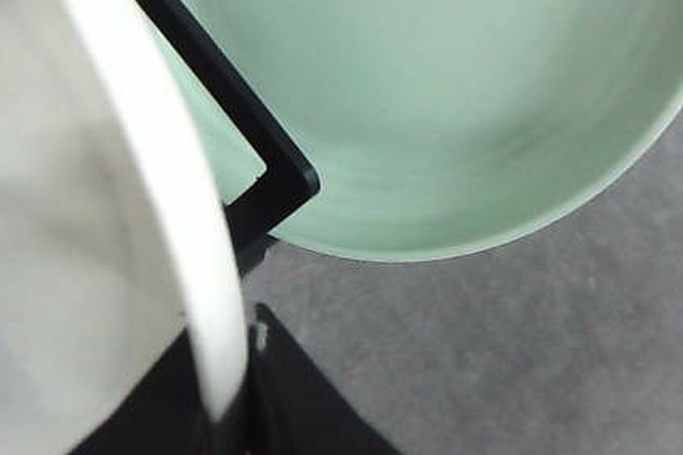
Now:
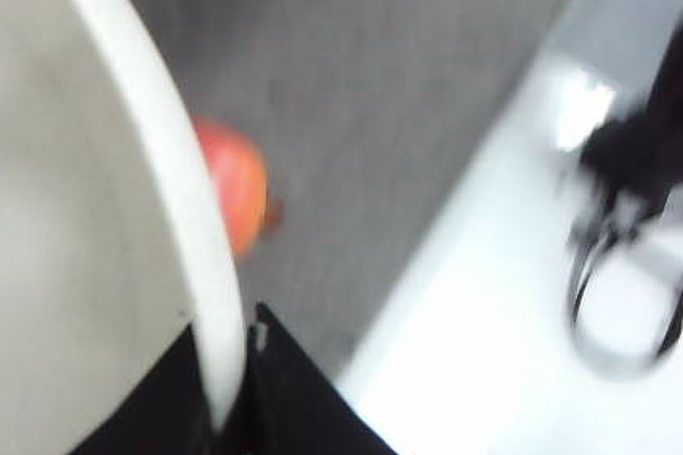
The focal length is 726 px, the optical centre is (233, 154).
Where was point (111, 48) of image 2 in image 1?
moved
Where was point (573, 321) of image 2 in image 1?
out of view
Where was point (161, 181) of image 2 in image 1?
moved
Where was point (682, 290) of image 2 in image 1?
out of view
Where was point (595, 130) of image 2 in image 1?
out of view
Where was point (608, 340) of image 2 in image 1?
out of view
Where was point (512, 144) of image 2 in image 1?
out of view
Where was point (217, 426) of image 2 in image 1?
on the gripper
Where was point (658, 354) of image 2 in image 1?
out of view
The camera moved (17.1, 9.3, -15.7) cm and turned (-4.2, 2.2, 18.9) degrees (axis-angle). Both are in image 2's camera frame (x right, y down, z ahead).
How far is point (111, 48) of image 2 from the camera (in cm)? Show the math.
Same point in image 1: it moved, so can't triangulate
Depth ≈ 8.5 cm
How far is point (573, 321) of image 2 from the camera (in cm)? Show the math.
Same point in image 1: out of view, so can't triangulate
Depth ≈ 44.3 cm
